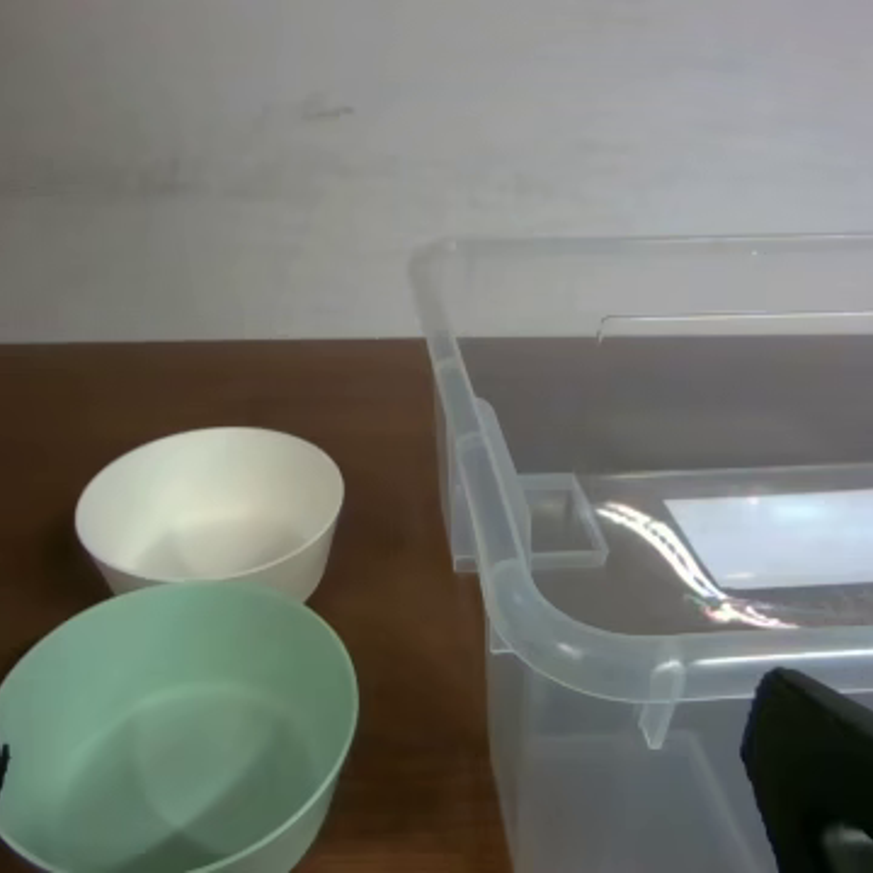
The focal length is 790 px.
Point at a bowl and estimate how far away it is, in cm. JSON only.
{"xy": [214, 508], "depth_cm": 40.4}
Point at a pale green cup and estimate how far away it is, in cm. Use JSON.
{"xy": [175, 706], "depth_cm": 30.6}
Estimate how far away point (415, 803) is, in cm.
27.4
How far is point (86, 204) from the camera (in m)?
0.586
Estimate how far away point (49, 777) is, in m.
0.265
